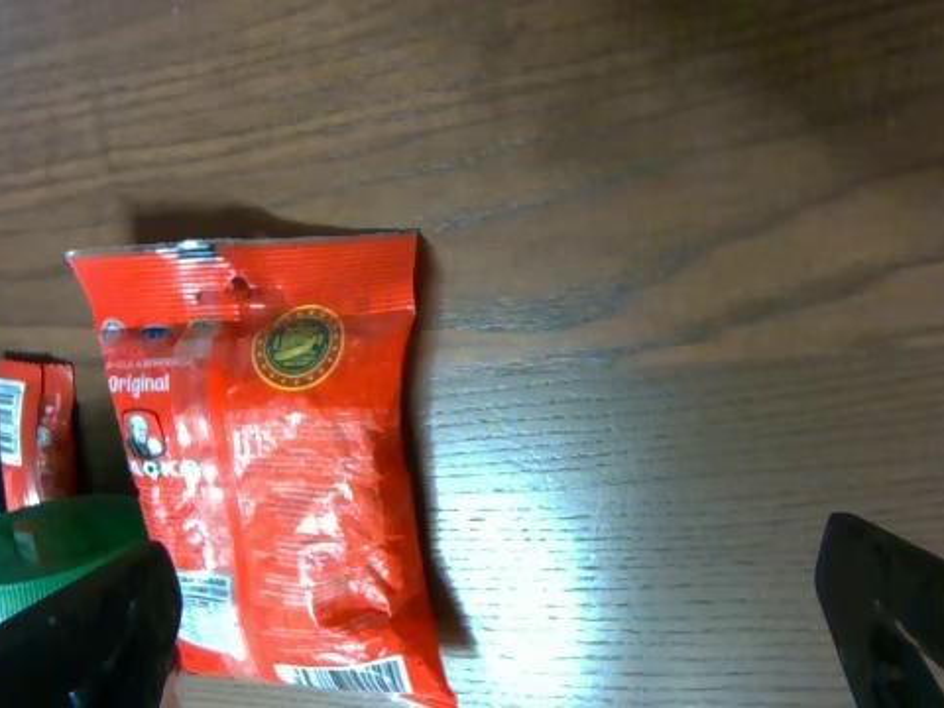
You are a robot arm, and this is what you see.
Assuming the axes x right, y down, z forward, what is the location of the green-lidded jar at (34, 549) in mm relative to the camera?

(-147, 65, 209)

